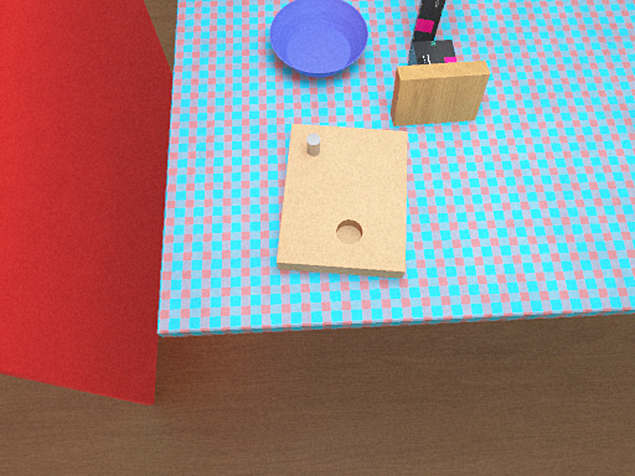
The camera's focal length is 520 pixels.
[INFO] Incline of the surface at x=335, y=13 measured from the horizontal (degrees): 58
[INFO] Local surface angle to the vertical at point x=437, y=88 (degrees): 12
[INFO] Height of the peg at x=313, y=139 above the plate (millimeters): 28
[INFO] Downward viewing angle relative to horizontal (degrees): 69
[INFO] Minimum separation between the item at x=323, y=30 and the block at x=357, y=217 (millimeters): 77
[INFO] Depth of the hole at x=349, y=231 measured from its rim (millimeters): 19
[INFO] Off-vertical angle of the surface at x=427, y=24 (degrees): 0
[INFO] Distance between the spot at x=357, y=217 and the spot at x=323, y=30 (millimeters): 325
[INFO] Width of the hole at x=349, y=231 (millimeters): 33
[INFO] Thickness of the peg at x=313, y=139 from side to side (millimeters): 18
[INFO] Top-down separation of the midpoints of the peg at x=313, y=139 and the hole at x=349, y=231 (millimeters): 124
